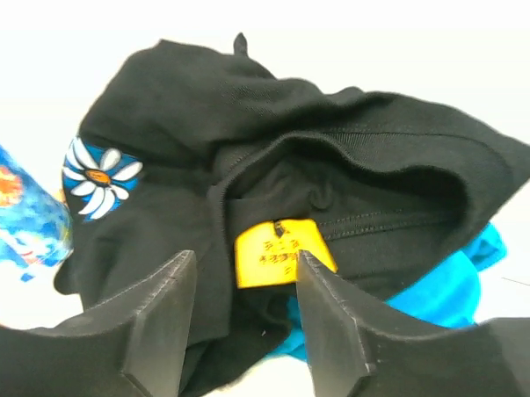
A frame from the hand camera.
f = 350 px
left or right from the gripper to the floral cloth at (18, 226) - Left.
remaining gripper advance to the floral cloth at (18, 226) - 5.3 centimeters.
